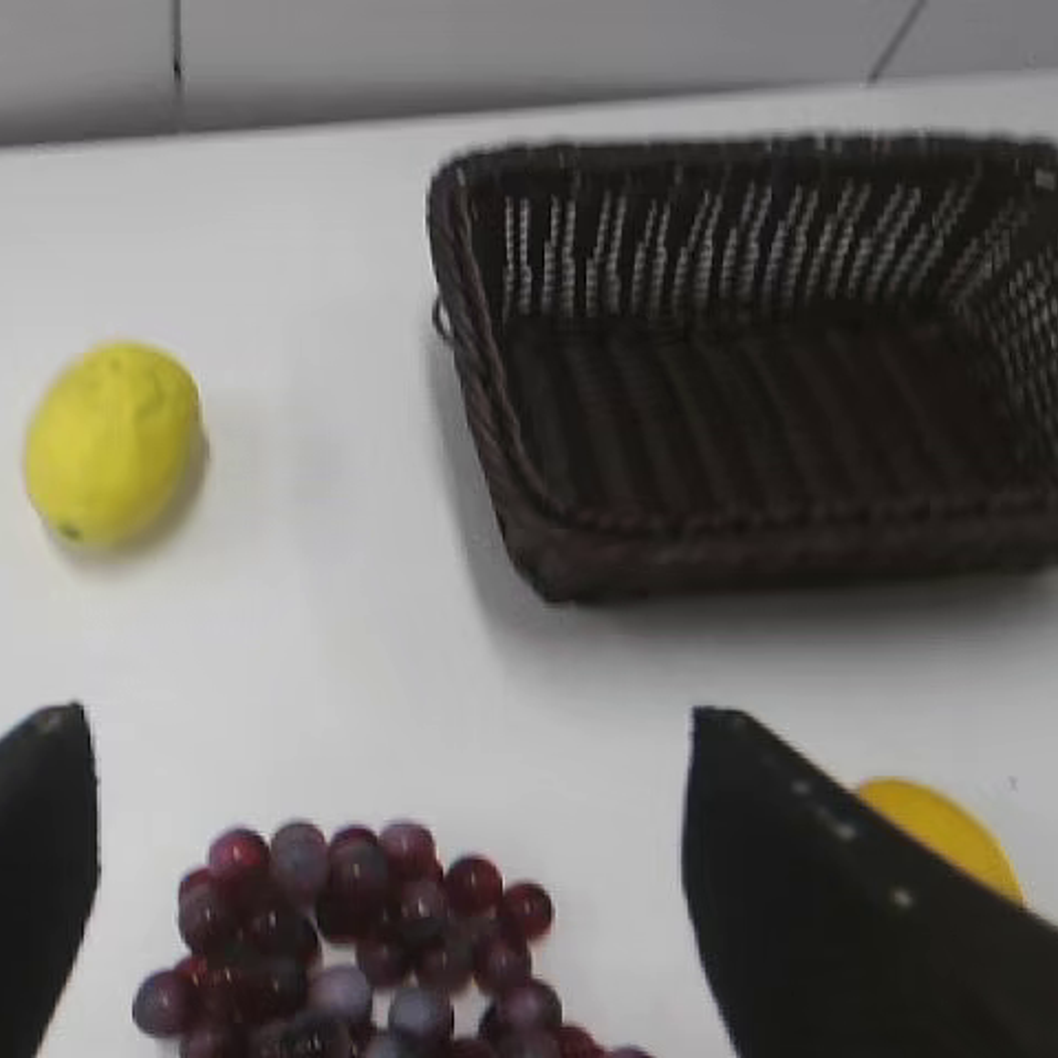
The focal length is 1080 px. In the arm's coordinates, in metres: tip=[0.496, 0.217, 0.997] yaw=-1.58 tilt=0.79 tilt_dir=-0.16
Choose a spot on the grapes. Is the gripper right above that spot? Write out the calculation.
Grapes: at (366, 951)
Where the gripper would land: (273, 901)
Offset right in the picture ~ 0.026 m
Offset up in the picture ~ -0.011 m
Picture right, in the arm's axes = (cos(yaw), sin(yaw)) = (cos(-1.58), sin(-1.58)) = (-0.009, -1.000)
Picture up, in the arm's axes = (-sin(yaw), cos(yaw)) = (1.000, -0.009)
Move = offset right * picture right + offset up * picture up = 0.026 * (-0.009, -1.000) + (-0.011) * (1.000, -0.009) = (-0.011, -0.026) m
New position = tip + move = (0.496, 0.217) + (-0.011, -0.026) = (0.485, 0.191) m
Distance to move = sqrt((-0.011)**2 + (-0.026)**2) = 0.028 m
Lined up (within 0.02 m)? 0.028 >= 0.02, so no
